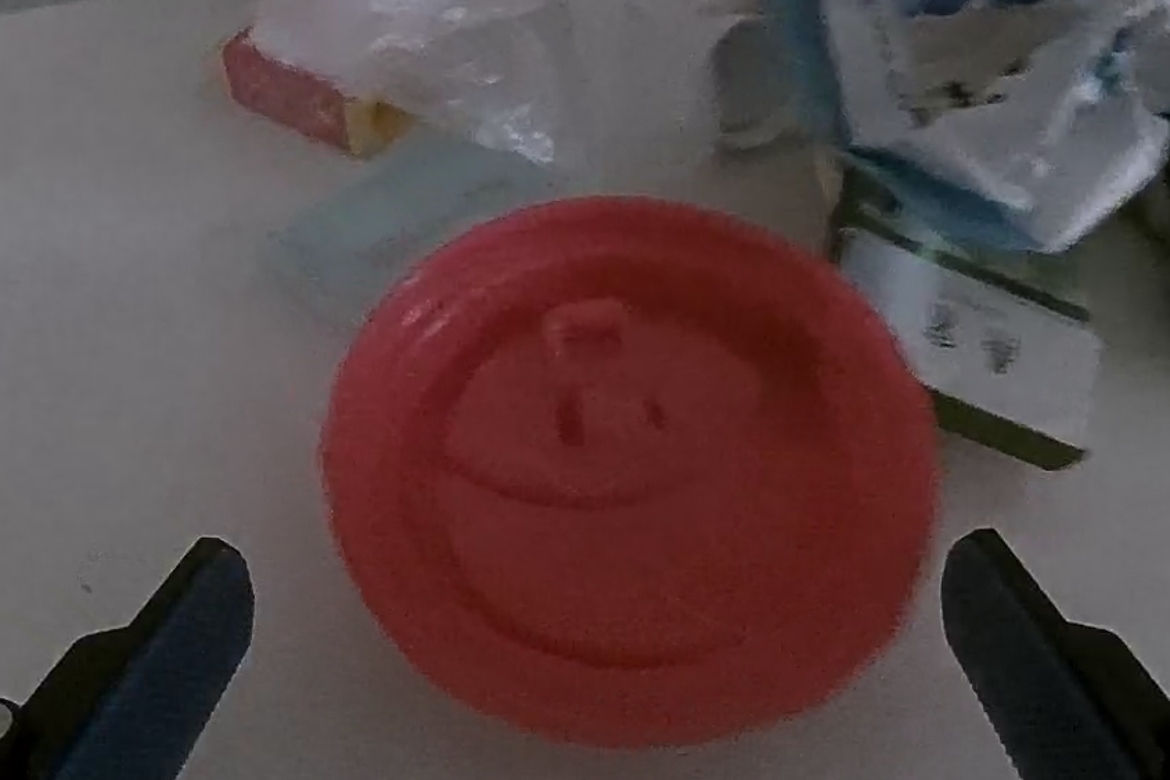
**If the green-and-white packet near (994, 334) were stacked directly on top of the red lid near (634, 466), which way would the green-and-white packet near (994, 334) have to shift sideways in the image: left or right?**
Left.

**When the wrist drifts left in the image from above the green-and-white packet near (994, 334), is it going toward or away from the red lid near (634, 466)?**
Toward.

